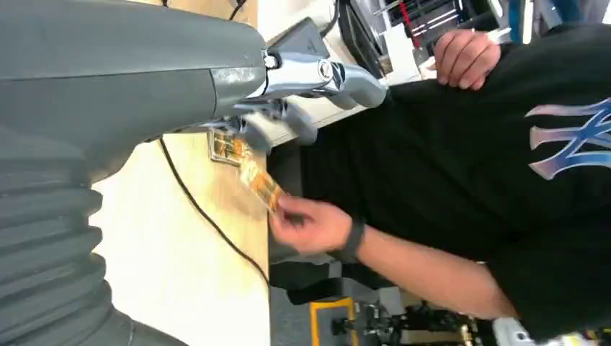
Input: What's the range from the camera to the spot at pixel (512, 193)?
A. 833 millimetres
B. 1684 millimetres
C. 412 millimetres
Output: C
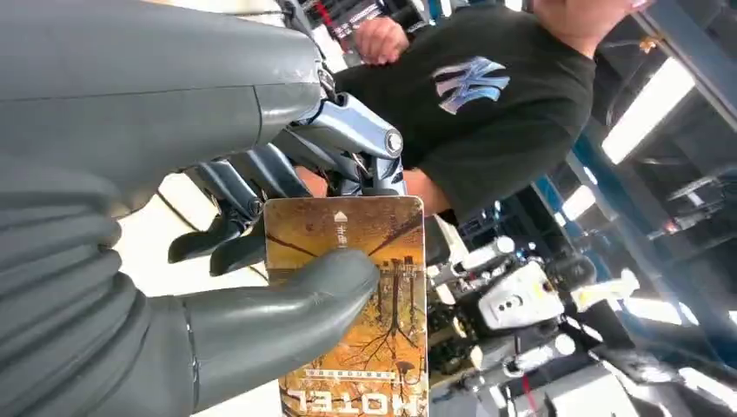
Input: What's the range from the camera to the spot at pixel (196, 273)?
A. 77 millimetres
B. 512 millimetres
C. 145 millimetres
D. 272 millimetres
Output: B
